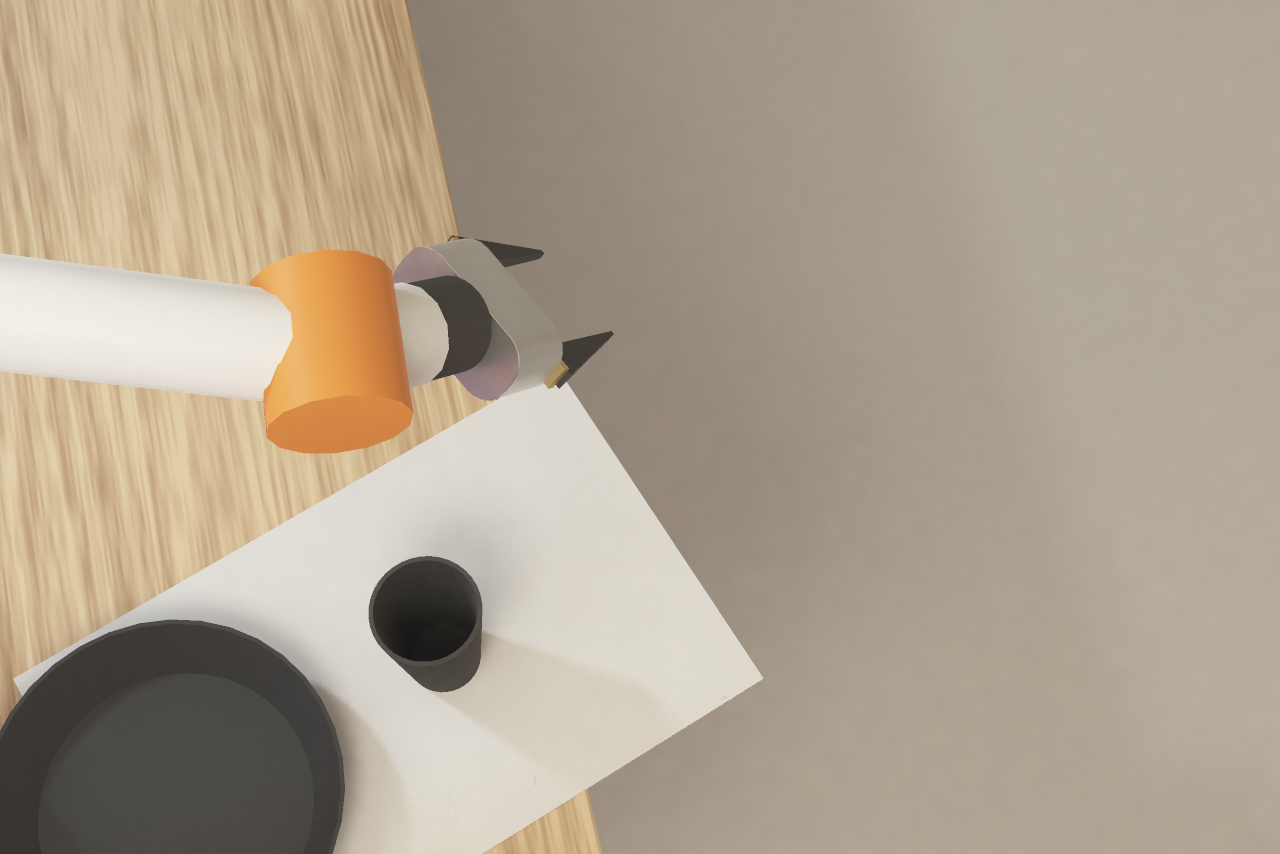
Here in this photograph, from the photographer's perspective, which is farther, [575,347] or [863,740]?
[863,740]

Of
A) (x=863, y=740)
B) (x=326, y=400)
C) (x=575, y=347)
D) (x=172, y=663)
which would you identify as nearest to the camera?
(x=326, y=400)

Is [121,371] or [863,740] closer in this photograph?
[121,371]

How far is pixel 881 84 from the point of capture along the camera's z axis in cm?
233.4

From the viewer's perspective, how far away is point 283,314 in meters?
1.10

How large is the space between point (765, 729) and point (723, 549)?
0.649 ft

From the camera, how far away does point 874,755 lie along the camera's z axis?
6.730 ft

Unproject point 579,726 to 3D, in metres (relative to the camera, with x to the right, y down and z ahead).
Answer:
(-0.041, 0.205, 1.374)

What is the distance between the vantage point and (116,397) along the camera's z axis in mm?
1468

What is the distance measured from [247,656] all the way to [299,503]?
0.13 metres

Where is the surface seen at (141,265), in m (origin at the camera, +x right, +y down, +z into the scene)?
(-0.374, -0.121, 1.507)

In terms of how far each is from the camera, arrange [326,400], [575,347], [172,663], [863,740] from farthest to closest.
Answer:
1. [863,740]
2. [172,663]
3. [575,347]
4. [326,400]

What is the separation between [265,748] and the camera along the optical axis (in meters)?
1.37

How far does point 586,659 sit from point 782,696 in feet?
2.35

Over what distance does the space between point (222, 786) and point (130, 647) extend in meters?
0.11

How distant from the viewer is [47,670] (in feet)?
4.42

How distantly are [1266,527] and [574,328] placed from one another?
0.77m

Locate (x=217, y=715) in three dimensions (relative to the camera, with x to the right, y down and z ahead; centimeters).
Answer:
(-28.9, 19.7, 137.6)

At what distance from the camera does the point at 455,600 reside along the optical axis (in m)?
1.35

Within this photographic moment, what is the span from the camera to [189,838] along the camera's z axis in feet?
4.42

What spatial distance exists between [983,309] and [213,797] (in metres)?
1.16

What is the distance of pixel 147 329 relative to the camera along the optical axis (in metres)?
1.07

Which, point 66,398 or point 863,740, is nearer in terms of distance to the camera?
point 66,398
